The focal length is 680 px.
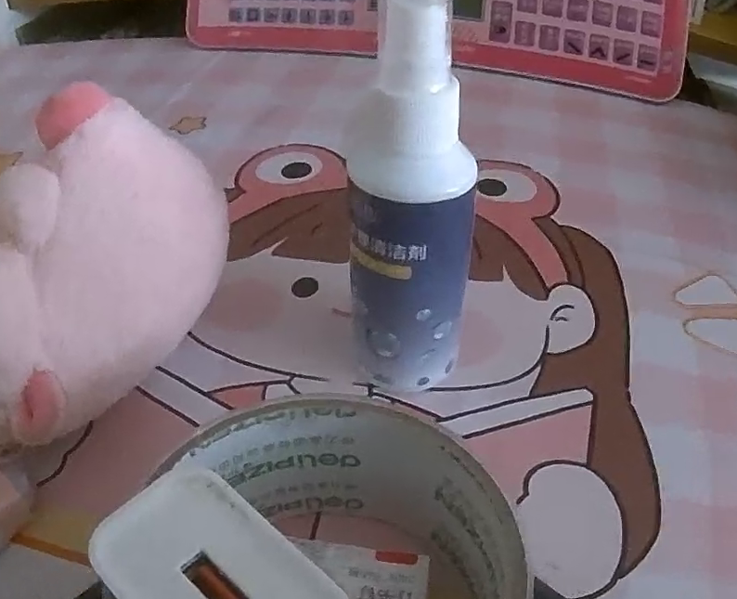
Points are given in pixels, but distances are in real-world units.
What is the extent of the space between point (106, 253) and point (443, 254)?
8.8cm

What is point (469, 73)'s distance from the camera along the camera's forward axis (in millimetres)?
398

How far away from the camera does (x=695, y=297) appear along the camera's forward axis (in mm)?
250

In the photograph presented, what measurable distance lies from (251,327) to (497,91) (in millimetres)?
225

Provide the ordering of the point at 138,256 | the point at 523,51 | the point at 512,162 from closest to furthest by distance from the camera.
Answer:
the point at 138,256
the point at 512,162
the point at 523,51

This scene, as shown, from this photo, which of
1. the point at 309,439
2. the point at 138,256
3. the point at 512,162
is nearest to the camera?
the point at 309,439

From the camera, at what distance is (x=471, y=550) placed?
0.142m

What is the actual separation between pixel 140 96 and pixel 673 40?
31.5 cm

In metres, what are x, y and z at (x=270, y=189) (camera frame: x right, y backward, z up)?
(-0.042, -0.301, 0.048)

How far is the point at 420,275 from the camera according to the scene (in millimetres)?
180

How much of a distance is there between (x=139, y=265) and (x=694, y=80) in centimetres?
39.5

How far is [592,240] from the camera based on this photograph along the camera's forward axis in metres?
0.275

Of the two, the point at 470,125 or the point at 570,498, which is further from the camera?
the point at 470,125

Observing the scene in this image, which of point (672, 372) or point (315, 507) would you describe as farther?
point (672, 372)

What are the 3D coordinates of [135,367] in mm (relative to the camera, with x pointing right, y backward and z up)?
(-65, -187, -18)

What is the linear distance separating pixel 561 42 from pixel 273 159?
0.632 feet

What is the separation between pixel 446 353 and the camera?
0.678 feet

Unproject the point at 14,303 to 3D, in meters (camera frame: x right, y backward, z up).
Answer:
(-0.090, -0.162, 0.002)

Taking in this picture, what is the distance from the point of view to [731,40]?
38.4 cm

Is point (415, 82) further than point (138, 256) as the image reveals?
No

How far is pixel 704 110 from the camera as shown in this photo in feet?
1.257

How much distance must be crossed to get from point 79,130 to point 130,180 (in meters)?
0.020

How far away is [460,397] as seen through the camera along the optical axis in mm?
211
